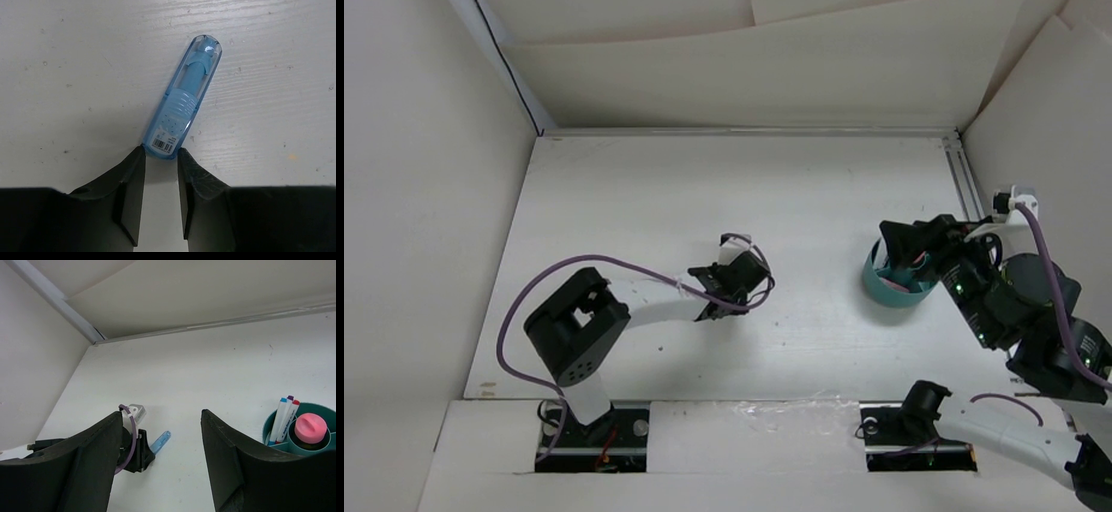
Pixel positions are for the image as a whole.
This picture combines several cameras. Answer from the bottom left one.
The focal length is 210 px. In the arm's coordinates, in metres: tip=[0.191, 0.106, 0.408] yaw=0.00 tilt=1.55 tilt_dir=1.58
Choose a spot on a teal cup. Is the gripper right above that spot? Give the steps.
Teal cup: pixel (269, 427)
Going straight down, the gripper lands at: (240, 504)
Gap right in the picture ≈ 0.095 m
Gap up in the picture ≈ 0.124 m
Picture right, in the arm's axes = (cos(yaw), sin(yaw)) = (cos(0.00), sin(0.00)) = (1.000, 0.000)
Picture up, in the arm's axes = (-sin(yaw), cos(yaw)) = (0.000, 1.000)
Move = gap right · picture right + gap up · picture up = 0.095 · (1.000, 0.000) + 0.124 · (0.000, 1.000) = (0.095, 0.124) m
New position = tip + move = (0.191, 0.106) + (0.095, 0.124) = (0.286, 0.230) m
Length of the move = √(0.095² + 0.124²) = 0.156 m
Lined up (within 0.02 m)? 0.156 ≥ 0.02, so no
